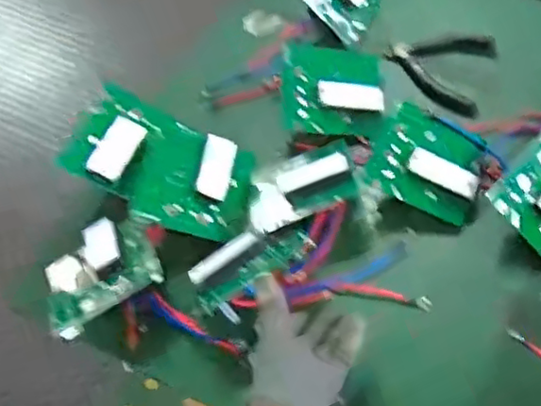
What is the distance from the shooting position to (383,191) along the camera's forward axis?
70.3cm

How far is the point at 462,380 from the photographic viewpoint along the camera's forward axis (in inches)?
24.91

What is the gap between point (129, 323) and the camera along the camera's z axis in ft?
2.44

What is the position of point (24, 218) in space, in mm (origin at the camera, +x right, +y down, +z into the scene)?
(-627, 43, 1846)

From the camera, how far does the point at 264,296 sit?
0.56 metres

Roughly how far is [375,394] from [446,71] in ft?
1.50

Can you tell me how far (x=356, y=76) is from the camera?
0.85 metres

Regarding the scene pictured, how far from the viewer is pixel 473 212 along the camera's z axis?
0.68 metres

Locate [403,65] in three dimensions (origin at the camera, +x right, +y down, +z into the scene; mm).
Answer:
(188, -192, 832)

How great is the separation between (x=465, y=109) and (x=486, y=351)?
33.4 centimetres

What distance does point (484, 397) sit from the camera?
24.30 inches

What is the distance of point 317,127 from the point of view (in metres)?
0.78

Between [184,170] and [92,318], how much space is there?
19.8 cm

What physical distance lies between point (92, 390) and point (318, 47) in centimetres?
110.2

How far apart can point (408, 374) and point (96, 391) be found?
111.3 cm

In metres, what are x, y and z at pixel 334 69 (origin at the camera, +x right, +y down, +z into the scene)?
(0.094, -0.186, 0.853)

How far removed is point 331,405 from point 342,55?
50.2cm

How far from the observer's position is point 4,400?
163.5cm
